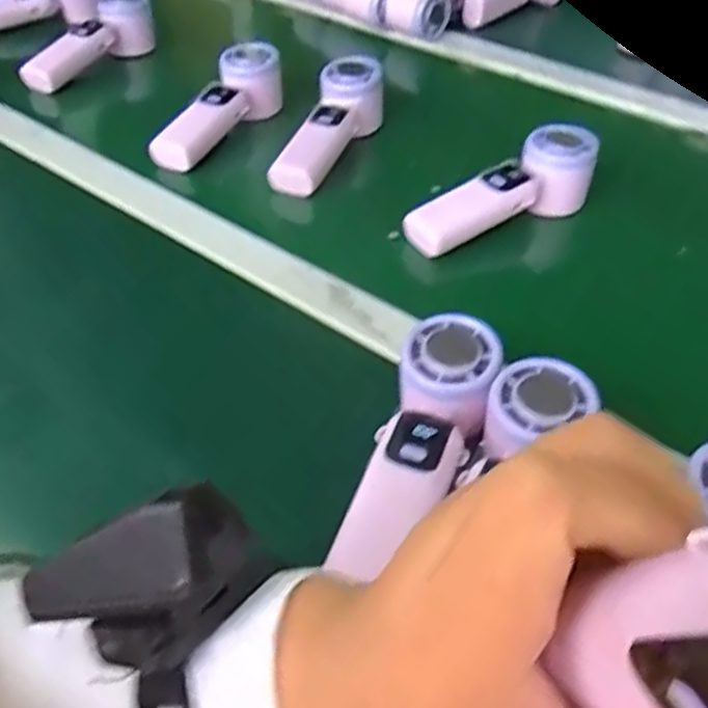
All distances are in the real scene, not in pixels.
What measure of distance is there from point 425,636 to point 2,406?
0.421 m

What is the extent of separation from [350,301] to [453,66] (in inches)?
20.99

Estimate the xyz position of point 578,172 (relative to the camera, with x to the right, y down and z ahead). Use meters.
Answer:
(0.180, -0.145, 0.593)

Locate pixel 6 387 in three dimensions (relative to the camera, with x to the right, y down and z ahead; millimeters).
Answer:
(-230, 22, 491)

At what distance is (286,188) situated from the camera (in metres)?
0.635

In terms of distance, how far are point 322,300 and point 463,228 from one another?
0.404 feet

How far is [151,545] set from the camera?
198 millimetres

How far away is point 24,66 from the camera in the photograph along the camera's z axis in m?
0.755

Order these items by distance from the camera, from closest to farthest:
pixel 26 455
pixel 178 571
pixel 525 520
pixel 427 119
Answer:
pixel 525 520
pixel 178 571
pixel 26 455
pixel 427 119

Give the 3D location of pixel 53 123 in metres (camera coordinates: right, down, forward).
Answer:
(-0.335, -0.257, 0.824)

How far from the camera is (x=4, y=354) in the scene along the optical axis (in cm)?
49.7

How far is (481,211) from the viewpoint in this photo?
0.571 metres

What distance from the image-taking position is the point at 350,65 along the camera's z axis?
691 millimetres

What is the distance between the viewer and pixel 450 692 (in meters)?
0.152

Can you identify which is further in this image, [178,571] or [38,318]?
[38,318]

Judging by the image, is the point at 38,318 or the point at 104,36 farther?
the point at 104,36

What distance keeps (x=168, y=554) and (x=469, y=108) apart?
35.65 inches

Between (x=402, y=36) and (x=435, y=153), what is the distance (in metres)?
0.180

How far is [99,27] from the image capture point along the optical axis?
0.824 m

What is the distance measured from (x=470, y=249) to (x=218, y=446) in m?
0.258

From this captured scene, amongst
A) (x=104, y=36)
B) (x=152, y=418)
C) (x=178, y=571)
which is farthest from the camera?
(x=104, y=36)

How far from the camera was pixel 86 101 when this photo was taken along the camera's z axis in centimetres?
85.1

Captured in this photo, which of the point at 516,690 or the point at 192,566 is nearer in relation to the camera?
the point at 516,690
